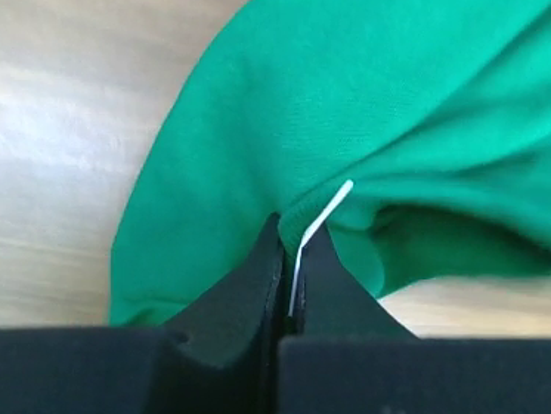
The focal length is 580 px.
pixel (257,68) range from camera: 0.27 metres
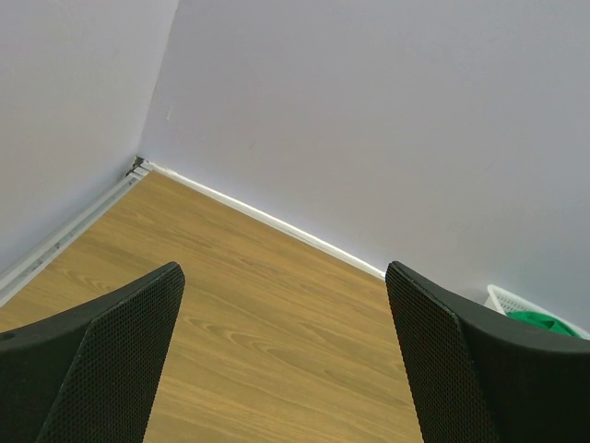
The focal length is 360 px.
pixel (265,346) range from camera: 0.52 metres
